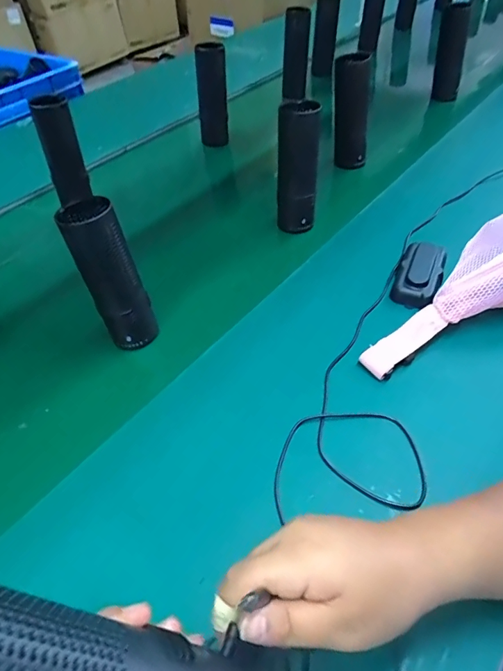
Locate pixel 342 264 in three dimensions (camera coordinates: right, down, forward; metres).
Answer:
(0.122, -0.096, 0.603)

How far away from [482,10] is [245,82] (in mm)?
1061

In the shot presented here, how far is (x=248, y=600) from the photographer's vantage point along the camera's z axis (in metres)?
0.219

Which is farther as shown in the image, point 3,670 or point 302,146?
point 302,146

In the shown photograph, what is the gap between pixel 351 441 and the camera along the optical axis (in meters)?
0.410

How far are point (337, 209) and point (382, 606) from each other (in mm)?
717

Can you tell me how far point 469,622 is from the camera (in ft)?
0.953

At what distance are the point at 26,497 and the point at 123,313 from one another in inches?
21.39

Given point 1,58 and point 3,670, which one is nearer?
point 3,670

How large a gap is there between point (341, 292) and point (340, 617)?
0.442 metres

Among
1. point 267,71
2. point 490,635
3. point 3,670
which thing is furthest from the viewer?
point 267,71

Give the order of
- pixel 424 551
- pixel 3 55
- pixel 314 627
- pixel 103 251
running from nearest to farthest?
1. pixel 314 627
2. pixel 424 551
3. pixel 103 251
4. pixel 3 55

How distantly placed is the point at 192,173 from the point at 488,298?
0.647 metres

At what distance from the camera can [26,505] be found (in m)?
0.821

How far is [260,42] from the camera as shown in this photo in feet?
3.910

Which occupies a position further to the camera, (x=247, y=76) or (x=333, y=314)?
(x=247, y=76)

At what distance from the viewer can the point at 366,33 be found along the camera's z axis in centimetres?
121.7

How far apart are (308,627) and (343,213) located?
0.728 m

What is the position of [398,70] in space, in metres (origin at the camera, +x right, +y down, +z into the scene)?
(0.479, -0.863, 1.457)

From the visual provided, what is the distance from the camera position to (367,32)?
1.214 metres

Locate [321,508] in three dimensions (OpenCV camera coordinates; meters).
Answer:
(0.058, 0.144, 0.371)

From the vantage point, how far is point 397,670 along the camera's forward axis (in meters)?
0.289

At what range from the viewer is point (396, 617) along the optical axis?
233 millimetres
